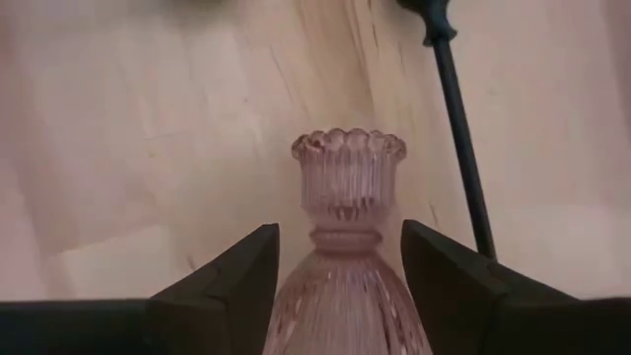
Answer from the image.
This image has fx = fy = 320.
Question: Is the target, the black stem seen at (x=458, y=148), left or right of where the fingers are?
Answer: right

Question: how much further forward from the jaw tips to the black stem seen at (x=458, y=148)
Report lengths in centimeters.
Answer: 2.8 centimeters

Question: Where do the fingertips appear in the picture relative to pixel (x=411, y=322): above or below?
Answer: above

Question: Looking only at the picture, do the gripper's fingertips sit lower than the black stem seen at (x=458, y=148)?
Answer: yes

